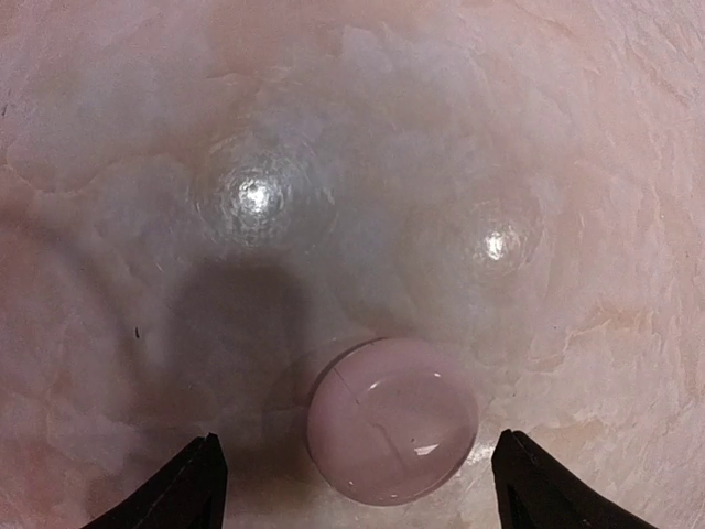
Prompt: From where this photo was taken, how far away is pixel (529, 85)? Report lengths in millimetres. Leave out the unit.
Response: 129

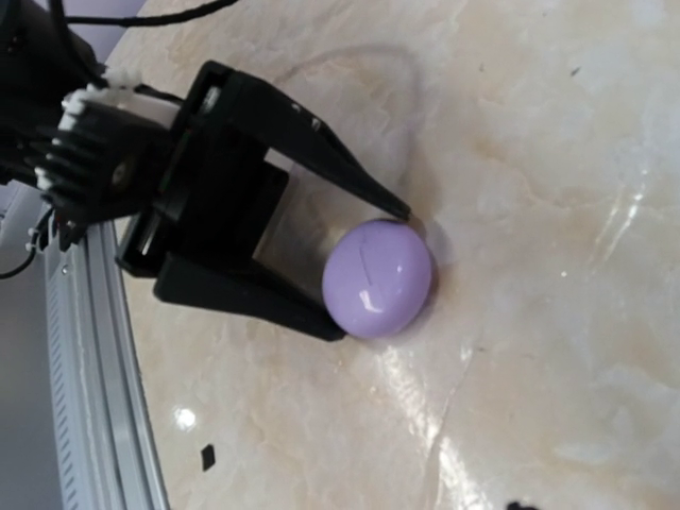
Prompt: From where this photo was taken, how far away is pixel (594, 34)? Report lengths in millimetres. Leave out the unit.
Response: 196

